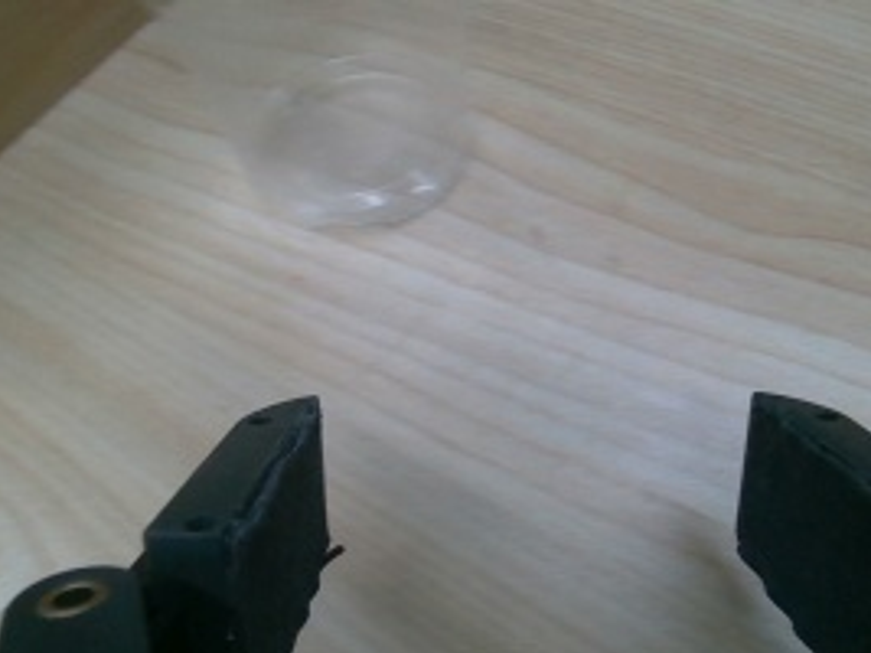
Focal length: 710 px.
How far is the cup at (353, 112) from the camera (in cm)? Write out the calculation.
Physical size ≈ 5.9 cm
Edge pixels: (220, 112), (468, 112)
Size in the image = 468 − 220 = 248 px
Distance = focal length × physical size / size in the image = 710 × 5.9 / 248 = 16.9 cm
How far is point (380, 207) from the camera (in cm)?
15.0
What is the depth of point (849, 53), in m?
0.161
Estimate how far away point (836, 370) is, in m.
0.126
